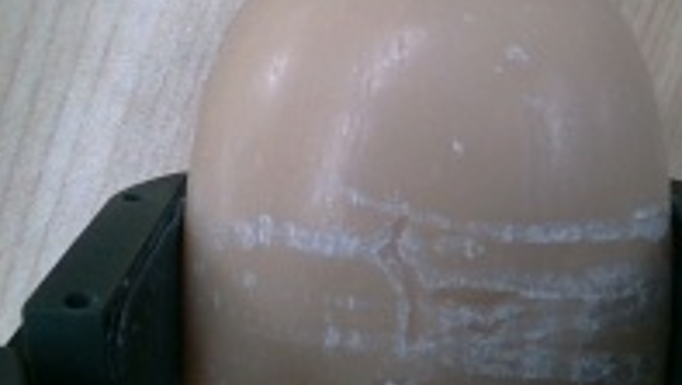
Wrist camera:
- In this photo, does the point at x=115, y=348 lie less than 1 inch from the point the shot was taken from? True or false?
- False.
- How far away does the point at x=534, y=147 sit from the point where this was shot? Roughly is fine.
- 3 inches.
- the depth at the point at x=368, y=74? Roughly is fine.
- 3 inches.
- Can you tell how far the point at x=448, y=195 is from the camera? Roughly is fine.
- 3 inches.
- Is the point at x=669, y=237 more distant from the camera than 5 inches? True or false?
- False.
